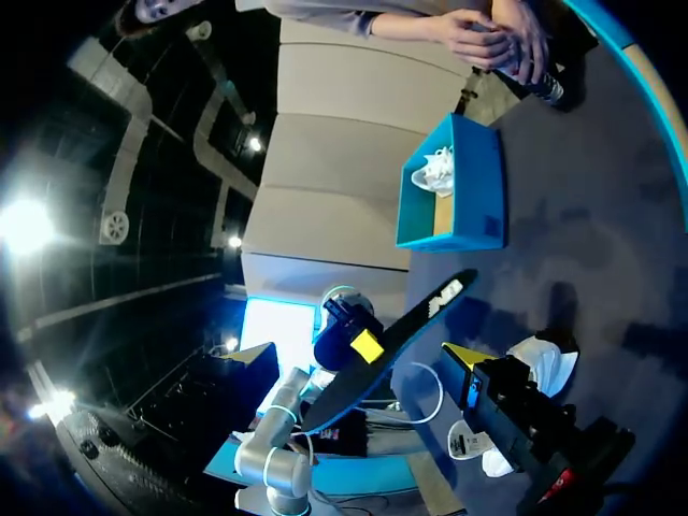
In terms of distance to the camera, between the surface at <389, 361> and the surface at <359, 142> the larger belongs to the surface at <359, 142>.
Between the surface at <476, 230> and the surface at <354, 257>, the more distant from the lens is the surface at <354, 257>.
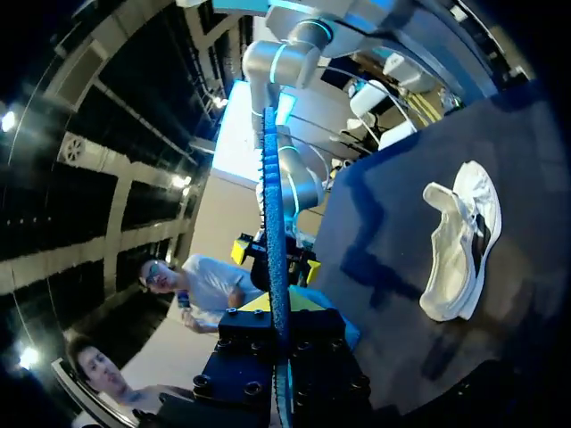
In terms of distance to the camera, between the surface at <366, 106> and the surface at <319, 84> the larger belongs to the surface at <319, 84>.
Between the surface at <319, 279> and the surface at <136, 152>, the more distant from the lens is the surface at <136, 152>.
